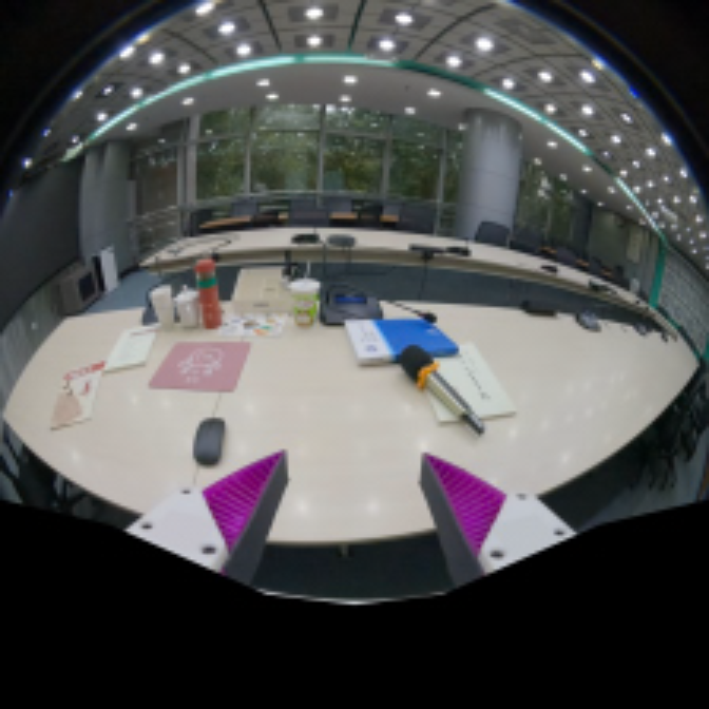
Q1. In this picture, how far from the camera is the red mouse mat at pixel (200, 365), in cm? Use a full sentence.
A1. The depth of the red mouse mat at pixel (200, 365) is 65.1cm.

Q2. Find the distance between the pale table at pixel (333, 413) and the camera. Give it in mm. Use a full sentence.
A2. The pale table at pixel (333, 413) is at a depth of 561mm.

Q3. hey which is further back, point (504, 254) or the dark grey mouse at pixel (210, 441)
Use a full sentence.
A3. Seen from the camera, of point (504, 254) and the dark grey mouse at pixel (210, 441) the further one is point (504, 254).

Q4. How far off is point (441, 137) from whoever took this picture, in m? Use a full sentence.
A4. Point (441, 137) sits 4.266m from the camera.

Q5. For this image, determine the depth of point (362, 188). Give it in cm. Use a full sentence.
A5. Point (362, 188) lies at roughly 481.3cm from the camera.

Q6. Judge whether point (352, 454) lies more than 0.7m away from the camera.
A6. nope

